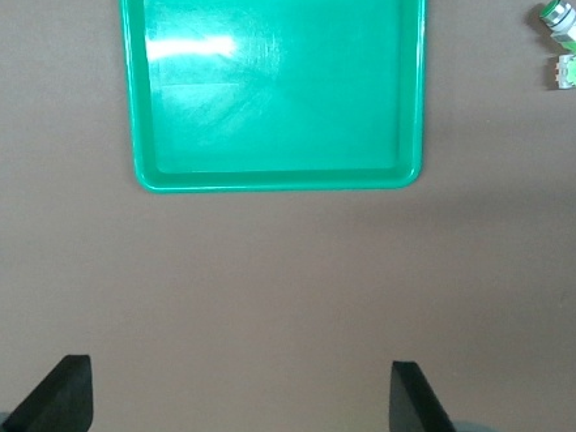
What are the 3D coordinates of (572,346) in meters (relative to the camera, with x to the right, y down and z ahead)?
(0.377, 0.173, 0.682)

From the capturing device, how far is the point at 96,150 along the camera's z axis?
0.613m

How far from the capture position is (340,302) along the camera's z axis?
665 mm

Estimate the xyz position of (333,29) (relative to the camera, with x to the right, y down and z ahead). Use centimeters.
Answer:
(5.2, -21.5, 57.5)

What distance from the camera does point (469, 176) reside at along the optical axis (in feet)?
2.040

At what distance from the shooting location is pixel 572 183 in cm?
62.4

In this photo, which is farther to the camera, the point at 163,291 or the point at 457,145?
the point at 163,291

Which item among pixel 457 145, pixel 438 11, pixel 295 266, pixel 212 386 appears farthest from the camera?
pixel 212 386

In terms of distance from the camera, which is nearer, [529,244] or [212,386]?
[529,244]

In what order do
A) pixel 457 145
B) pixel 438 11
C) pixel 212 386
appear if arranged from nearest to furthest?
pixel 438 11
pixel 457 145
pixel 212 386

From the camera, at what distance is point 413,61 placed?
0.566 m

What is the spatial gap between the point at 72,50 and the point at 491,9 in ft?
1.599

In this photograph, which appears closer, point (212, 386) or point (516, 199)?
point (516, 199)

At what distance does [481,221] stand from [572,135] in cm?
14.7

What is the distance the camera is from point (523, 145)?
0.612 meters

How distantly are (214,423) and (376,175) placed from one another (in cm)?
41.3

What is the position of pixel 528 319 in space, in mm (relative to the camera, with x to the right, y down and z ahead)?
(313, 134, 671)

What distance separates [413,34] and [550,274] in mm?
352

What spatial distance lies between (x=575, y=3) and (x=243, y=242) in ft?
1.562

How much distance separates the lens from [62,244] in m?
0.645

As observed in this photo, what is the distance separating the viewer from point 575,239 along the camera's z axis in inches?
25.31

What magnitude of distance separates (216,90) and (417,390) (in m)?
0.514

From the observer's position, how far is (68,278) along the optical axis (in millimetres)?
657
